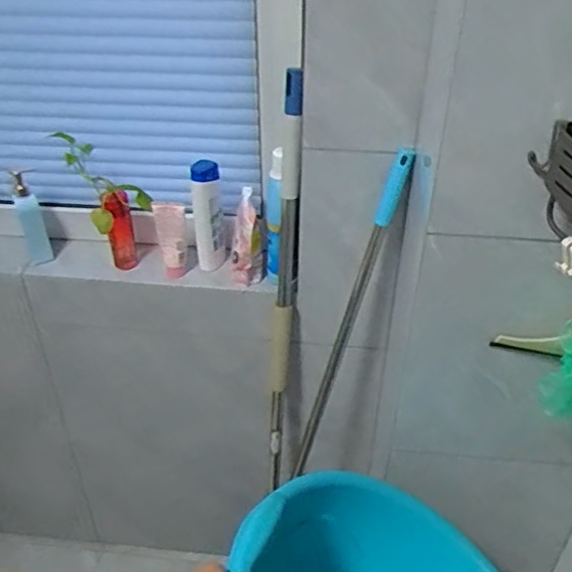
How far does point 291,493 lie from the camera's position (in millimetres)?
825

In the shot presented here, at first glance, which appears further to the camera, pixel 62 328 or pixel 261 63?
pixel 62 328

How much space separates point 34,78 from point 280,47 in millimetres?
431

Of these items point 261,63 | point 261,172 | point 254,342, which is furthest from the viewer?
point 254,342

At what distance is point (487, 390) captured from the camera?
35.41 inches

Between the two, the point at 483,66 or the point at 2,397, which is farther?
the point at 2,397

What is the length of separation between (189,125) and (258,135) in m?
0.125

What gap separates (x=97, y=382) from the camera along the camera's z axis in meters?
1.358

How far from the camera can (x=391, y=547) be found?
3.066 feet

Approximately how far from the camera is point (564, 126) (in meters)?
0.653

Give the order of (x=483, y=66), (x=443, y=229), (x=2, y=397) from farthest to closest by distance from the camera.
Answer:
(x=2, y=397), (x=443, y=229), (x=483, y=66)

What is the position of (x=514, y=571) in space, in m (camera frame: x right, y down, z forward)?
(0.383, 0.479, 1.036)

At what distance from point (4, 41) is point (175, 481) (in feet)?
3.305

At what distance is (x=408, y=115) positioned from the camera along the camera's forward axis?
914mm

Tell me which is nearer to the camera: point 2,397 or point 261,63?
point 261,63

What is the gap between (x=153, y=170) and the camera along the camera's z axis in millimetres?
1139

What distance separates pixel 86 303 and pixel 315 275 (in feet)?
1.482

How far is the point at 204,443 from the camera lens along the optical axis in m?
1.425

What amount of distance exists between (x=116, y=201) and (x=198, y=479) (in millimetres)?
728

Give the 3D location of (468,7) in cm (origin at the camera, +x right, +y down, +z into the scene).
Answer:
(17.9, -27.2, 60.3)

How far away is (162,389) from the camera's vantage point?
1359mm

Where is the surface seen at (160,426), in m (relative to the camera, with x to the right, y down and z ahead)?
(-0.289, 0.323, 1.421)

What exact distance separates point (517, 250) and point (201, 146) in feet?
1.932
